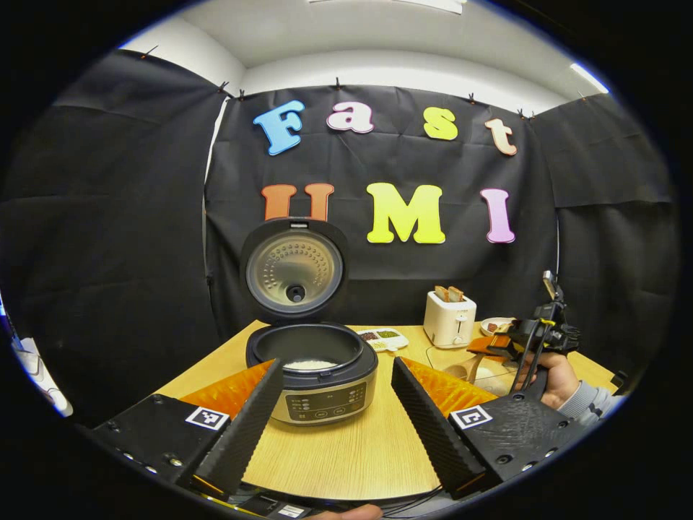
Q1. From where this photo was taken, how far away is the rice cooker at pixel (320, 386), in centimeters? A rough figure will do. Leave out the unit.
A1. 26

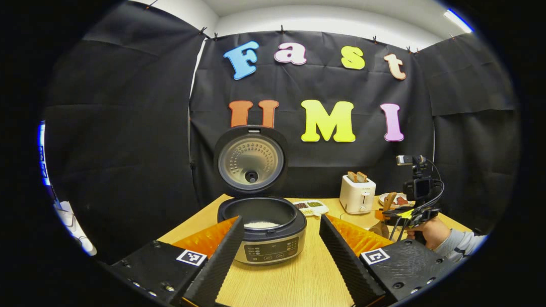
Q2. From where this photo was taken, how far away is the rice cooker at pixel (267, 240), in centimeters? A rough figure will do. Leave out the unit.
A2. 28

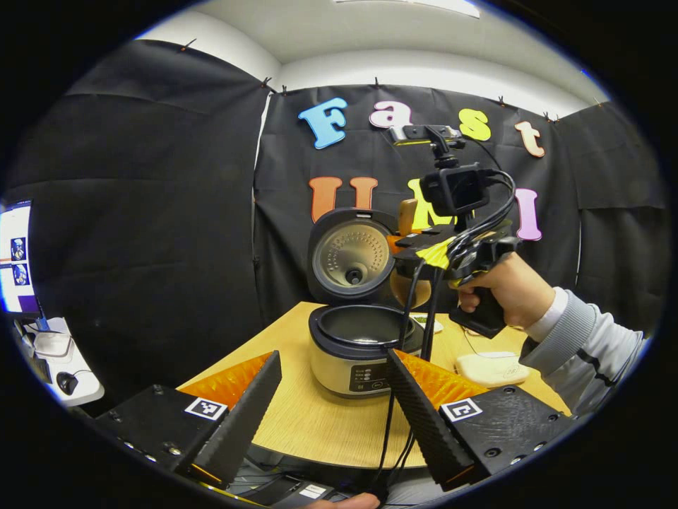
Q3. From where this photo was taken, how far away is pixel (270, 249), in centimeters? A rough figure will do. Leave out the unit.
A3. 101

